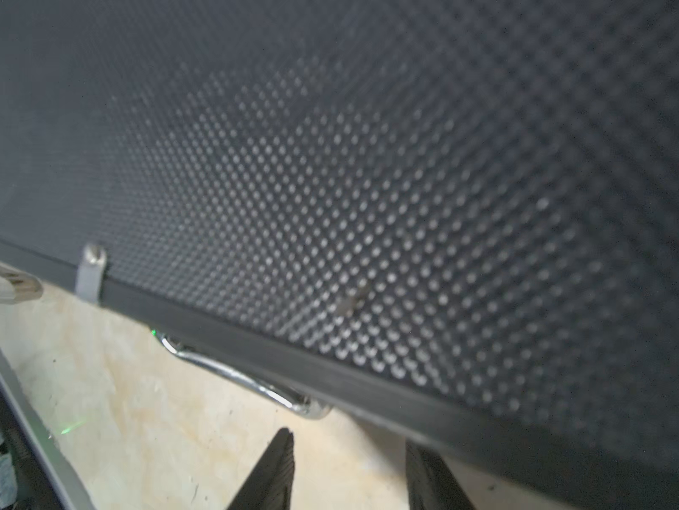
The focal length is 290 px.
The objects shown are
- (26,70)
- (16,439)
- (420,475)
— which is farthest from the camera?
(16,439)

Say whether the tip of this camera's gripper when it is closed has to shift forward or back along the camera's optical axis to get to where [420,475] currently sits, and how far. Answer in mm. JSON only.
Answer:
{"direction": "back", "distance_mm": 21}

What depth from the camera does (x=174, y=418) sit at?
15.9 centimetres

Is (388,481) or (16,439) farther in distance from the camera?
(16,439)

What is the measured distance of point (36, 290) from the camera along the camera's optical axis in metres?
0.239

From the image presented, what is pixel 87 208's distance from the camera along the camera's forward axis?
0.265 ft

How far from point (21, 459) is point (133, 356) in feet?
0.539

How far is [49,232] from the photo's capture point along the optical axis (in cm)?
9.0

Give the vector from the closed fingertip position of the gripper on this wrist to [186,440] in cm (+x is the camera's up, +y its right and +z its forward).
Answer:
(-3.9, -8.7, 6.1)

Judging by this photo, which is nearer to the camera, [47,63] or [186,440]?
[47,63]

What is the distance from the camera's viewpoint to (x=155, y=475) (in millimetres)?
166

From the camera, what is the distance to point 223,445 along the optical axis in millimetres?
141

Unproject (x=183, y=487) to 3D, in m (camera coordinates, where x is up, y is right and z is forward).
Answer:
(-0.118, -0.084, 0.154)

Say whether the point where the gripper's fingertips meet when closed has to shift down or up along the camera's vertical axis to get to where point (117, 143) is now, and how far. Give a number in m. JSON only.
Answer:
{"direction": "up", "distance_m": 0.080}

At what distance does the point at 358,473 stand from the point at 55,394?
0.253 metres

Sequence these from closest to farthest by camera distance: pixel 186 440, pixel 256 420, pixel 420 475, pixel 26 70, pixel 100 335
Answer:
pixel 420 475
pixel 26 70
pixel 256 420
pixel 186 440
pixel 100 335

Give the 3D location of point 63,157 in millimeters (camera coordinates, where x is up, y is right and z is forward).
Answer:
(26, -79, 87)

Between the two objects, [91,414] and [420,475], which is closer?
[420,475]

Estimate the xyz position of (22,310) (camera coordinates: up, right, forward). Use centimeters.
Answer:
(-4.4, -27.0, 25.5)

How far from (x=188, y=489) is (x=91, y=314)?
0.420 feet

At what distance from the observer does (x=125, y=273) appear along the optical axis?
0.072 metres

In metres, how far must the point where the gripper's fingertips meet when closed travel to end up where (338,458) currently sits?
0.029

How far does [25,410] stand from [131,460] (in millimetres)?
148

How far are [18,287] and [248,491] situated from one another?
0.304 meters

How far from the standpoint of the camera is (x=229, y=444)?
0.139 meters

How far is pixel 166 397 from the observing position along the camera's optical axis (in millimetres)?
162

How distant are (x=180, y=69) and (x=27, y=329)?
1.002 feet
